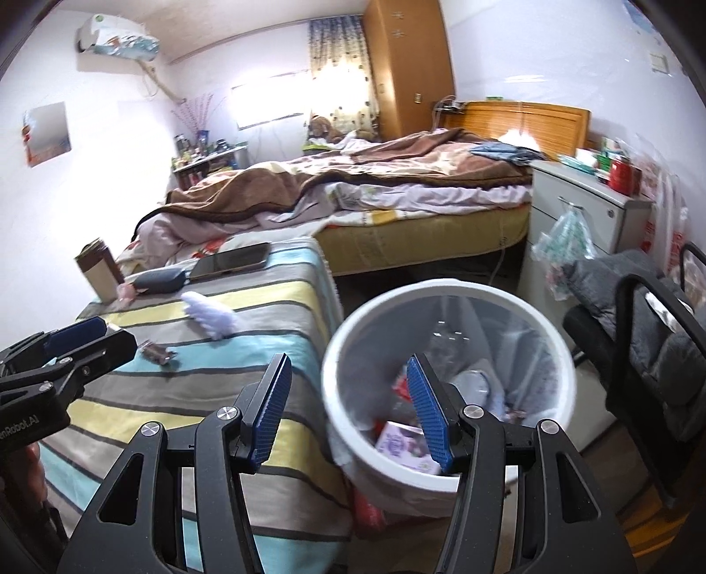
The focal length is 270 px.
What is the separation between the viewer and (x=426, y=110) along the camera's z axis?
1759 mm

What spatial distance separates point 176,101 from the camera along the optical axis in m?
1.97

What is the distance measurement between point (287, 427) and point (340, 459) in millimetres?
94

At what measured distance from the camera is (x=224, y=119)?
7.393 ft

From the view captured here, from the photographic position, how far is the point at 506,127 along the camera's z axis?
1133 mm

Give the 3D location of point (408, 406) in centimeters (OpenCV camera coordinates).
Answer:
(7.5, 13.6, 30.1)

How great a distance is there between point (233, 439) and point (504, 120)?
176.1 cm

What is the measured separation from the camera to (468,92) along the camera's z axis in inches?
58.63

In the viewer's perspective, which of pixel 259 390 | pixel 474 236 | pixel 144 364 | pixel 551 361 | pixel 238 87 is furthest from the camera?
pixel 238 87

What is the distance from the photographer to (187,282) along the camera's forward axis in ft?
1.41

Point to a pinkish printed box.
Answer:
(404, 444)

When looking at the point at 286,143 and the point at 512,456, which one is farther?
the point at 286,143

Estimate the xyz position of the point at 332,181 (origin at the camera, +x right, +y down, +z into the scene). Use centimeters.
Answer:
(-4.4, -37.2, 85.8)

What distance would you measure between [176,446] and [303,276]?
1.068ft

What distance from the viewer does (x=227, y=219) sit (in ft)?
2.87

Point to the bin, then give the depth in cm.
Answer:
[353, 336], 27.3 cm

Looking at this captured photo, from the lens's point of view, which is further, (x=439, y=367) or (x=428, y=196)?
(x=428, y=196)

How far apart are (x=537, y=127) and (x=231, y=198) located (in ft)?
4.69

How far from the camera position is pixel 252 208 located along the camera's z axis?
0.89m
